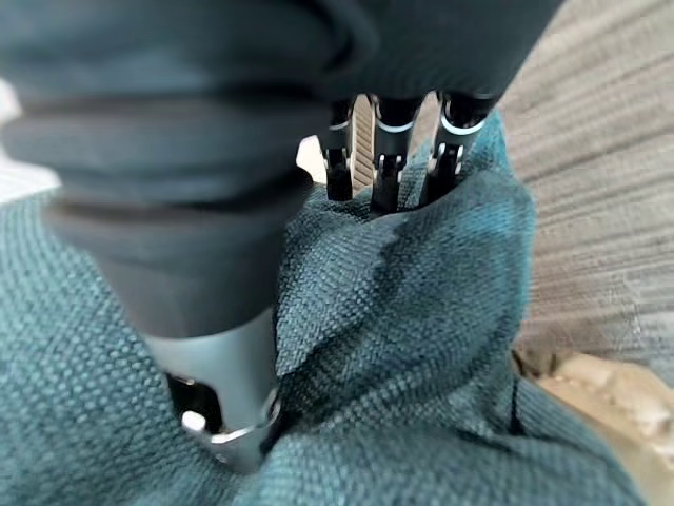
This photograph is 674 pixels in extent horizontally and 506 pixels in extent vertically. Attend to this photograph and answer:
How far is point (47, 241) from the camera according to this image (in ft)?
0.283

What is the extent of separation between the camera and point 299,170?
0.213 ft

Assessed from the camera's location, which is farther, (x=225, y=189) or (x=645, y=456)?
(x=645, y=456)

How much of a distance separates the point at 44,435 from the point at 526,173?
2.120 ft

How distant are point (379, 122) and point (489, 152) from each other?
0.051 m

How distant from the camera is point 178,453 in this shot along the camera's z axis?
84mm

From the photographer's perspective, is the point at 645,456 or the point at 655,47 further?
the point at 655,47

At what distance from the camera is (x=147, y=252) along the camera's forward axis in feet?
0.177

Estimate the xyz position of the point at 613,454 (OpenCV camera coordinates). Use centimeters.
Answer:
(6.8, 4.3, 7.7)

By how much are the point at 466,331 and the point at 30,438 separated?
110 mm

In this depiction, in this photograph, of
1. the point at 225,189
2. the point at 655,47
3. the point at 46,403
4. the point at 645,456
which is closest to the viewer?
the point at 225,189

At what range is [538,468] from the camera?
0.070 m

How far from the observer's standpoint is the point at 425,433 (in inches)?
3.10

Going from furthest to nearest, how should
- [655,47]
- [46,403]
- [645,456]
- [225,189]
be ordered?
[655,47], [645,456], [46,403], [225,189]

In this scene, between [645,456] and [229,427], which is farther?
[645,456]

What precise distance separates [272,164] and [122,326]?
0.061m

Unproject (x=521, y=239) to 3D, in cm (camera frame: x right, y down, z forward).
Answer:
(6.8, -1.0, 11.3)

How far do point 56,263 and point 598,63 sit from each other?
2.333ft

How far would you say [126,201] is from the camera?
5.0 centimetres

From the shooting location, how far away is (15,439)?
0.069 metres

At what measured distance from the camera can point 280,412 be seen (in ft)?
0.286

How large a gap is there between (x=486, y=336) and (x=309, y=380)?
2.15 inches

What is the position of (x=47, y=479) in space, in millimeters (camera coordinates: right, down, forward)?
(-58, 44, 70)
